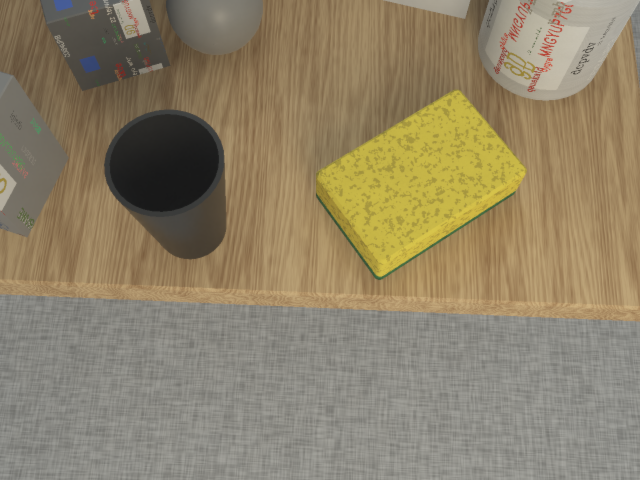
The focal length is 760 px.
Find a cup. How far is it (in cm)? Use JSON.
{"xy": [171, 179], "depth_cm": 48.2}
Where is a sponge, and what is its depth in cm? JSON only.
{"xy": [418, 183], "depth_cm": 47.5}
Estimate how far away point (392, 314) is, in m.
1.18
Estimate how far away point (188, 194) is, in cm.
50.2
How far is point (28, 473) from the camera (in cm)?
109.2
